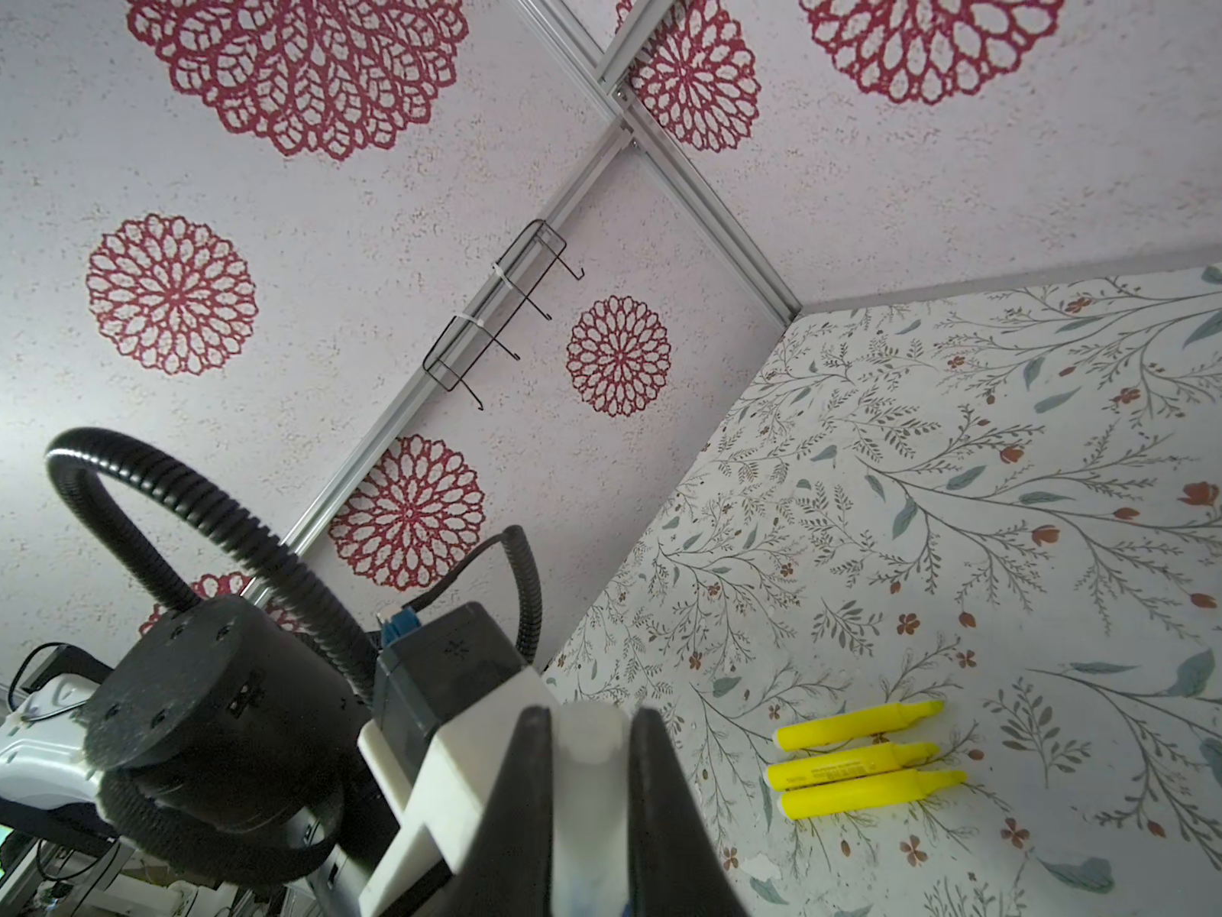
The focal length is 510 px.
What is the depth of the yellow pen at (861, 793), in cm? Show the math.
Actual span ≈ 11.8 cm
Opposite edges: (781, 807), (967, 776)
Apparent span = sqrt((967 - 781)^2 + (807 - 776)^2) = 189 px
Depth = focal length * actual span / apparent span = 510 * 11.8 / 189 = 31.8 cm
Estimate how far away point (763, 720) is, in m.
0.43
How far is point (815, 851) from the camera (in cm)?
34.5
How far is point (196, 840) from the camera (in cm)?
15.5
